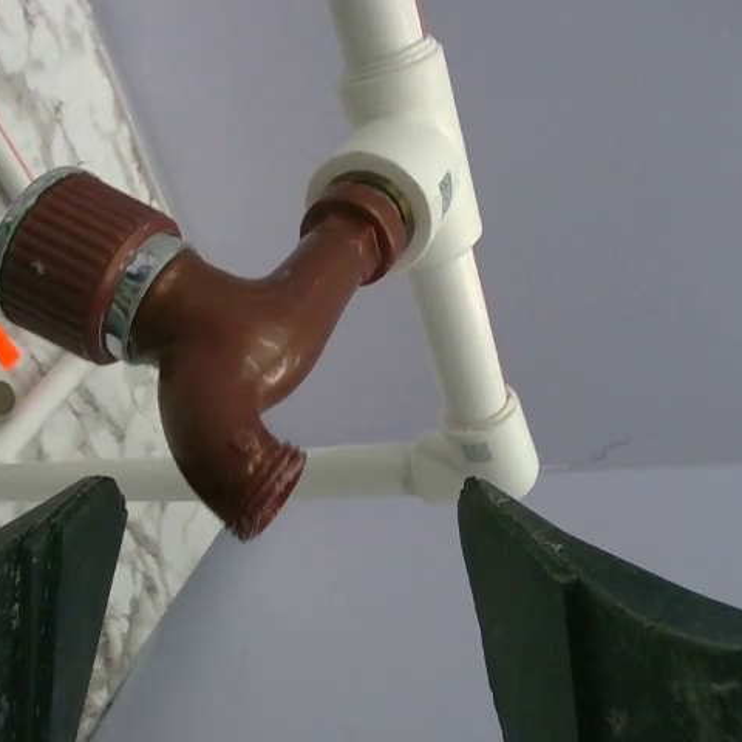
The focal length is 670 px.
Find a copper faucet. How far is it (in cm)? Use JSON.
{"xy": [101, 279], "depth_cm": 13.2}
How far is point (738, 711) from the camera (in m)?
0.054
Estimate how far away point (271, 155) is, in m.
0.651
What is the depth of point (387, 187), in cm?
17.7
